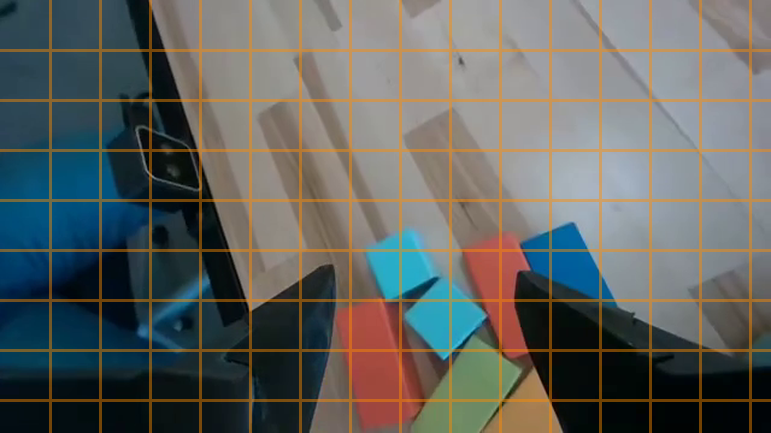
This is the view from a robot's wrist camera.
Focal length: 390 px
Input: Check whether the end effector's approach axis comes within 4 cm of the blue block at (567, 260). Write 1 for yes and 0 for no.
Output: 0
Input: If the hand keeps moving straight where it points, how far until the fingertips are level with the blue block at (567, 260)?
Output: 8.1 cm
